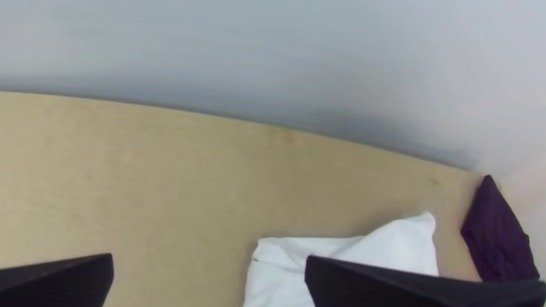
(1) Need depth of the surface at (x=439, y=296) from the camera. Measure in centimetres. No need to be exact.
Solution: That's 5 centimetres.
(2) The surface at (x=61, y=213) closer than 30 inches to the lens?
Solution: yes
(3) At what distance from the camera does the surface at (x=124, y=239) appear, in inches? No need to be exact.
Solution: I'd estimate 12 inches.
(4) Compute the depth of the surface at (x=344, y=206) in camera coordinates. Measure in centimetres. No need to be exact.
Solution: The surface at (x=344, y=206) sits about 43 centimetres away.
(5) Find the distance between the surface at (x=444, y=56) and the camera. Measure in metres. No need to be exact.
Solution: It's roughly 0.40 metres from the lens.
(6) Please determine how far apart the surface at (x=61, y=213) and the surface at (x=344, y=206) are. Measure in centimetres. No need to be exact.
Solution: Around 35 centimetres.
